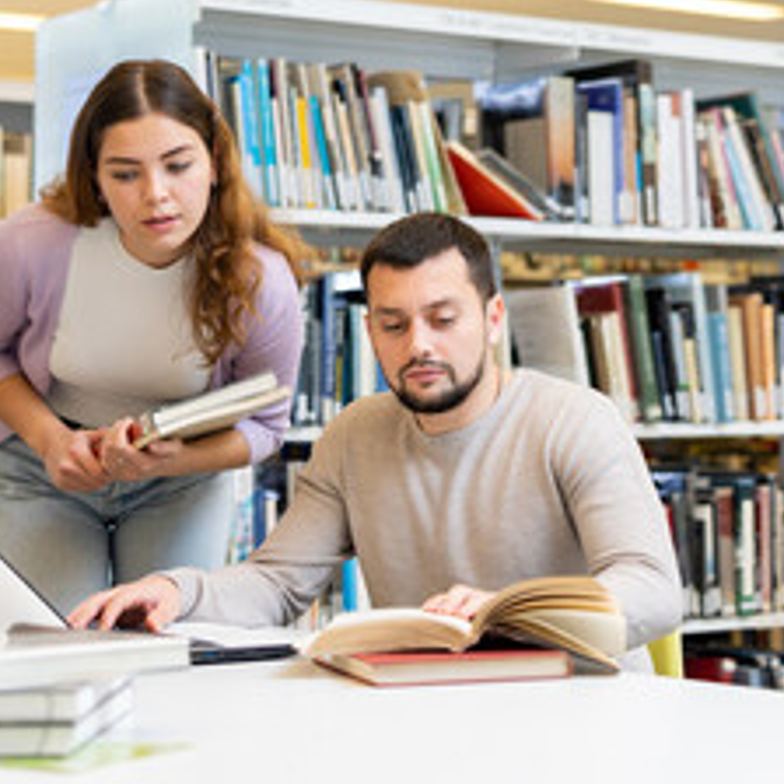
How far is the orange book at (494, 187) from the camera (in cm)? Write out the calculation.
Endpoints: (448, 143), (529, 221)
Actual size ≈ 21.4 cm
Size in the image = √((529 - 448)² + (221 - 143)²) = 112 px
Focal length ≈ 2280 px
Distance = focal length · actual size / size in the image = 2280 · 21.4 / 112 = 435.6 cm
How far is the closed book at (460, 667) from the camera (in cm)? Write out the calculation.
Endpoints: (322, 667), (571, 661)
Actual size ≈ 23.8 cm
Size in the image = √((571 - 322)² + (667 - 661)²) = 249 px
Distance = focal length · actual size / size in the image = 2280 · 23.8 / 249 = 217.9 cm
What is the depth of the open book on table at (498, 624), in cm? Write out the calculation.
Endpoints: (304, 644), (626, 628)
Actual size ≈ 31.0 cm
Size in the image = √((626 - 304)² + (644 - 628)²) = 322 px
Distance = focal length · actual size / size in the image = 2280 · 31.0 / 322 = 219.5 cm
